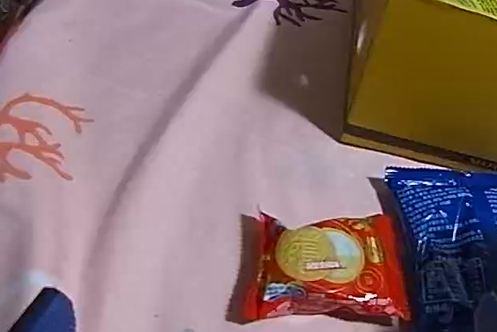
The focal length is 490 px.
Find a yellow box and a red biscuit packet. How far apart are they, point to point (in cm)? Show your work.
Yellow box: at (454, 86), depth ≈ 27.1 cm
Red biscuit packet: at (343, 267), depth ≈ 24.0 cm
Difference in the image plane ≈ 11.9 cm
Depth difference = 27.1 − 24.0 = 3.1 cm
Total distance = √(difference in the image plane² + depth difference²) = √(11.9² + 3.1²) = 12.3 cm
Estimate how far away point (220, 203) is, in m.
0.283
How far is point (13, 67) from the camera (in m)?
0.305
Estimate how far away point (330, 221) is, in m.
0.259
